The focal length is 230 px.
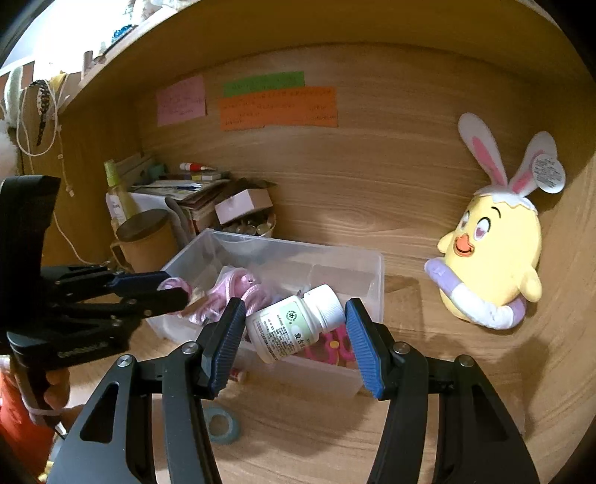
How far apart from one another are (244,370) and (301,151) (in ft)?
1.035

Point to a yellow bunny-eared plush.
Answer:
(495, 260)

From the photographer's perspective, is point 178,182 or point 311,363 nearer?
point 311,363

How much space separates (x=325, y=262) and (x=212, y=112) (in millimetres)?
327

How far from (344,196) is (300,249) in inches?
5.05

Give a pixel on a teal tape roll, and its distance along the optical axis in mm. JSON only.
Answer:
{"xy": [222, 424], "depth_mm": 169}

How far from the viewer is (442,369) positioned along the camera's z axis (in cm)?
6.4

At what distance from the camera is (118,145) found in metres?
0.374

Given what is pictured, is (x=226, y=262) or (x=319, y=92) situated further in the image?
(x=226, y=262)

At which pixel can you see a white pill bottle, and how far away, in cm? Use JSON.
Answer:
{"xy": [294, 328], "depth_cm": 10.9}

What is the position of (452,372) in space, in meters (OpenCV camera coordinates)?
(0.059, 0.047, 0.061)

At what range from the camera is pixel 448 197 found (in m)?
0.291

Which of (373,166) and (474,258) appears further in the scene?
(373,166)

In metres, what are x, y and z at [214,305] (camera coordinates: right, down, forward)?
(-0.094, 0.069, 0.257)

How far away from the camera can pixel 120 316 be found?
10.6 centimetres

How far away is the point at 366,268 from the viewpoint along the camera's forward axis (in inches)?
11.07

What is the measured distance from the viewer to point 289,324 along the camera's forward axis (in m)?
0.109

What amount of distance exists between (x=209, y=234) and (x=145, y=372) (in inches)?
11.26

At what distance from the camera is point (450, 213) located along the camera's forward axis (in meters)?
0.303

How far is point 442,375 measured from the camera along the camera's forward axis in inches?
2.42
